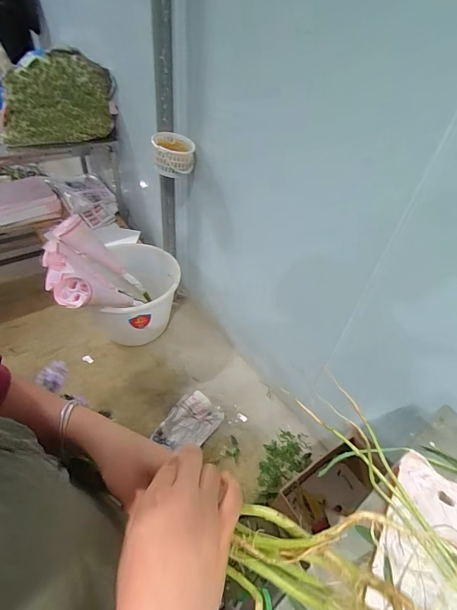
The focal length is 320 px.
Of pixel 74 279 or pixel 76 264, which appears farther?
pixel 76 264

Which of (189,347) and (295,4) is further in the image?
(189,347)

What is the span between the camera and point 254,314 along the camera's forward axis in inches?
67.31

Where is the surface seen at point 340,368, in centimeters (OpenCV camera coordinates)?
(45.5, 26.0, 130.5)

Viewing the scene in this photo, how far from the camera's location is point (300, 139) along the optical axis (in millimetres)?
1116

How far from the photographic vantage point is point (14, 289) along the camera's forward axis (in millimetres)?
1950

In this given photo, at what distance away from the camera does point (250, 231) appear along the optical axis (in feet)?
5.34

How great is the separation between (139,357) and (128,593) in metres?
1.55

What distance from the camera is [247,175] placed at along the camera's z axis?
56.03 inches

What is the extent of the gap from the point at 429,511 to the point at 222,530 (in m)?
0.57

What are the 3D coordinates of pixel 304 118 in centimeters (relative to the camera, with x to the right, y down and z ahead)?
(24.1, -59.1, 101.6)

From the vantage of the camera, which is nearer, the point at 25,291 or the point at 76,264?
the point at 76,264

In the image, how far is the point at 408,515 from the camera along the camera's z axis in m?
0.59

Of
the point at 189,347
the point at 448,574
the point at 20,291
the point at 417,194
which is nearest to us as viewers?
the point at 448,574

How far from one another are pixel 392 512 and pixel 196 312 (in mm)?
1461

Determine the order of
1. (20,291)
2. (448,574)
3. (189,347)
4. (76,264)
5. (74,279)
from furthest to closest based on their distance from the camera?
(20,291), (189,347), (76,264), (74,279), (448,574)

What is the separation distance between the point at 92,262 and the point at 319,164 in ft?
3.72

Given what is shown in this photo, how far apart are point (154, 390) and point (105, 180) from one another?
1.53 m

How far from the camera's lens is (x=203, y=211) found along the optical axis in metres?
1.68

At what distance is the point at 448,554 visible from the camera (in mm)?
558

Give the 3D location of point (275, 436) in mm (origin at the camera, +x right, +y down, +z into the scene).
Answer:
(222, 623, 1523)

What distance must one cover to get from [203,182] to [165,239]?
0.37 meters

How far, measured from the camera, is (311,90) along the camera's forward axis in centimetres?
86.0
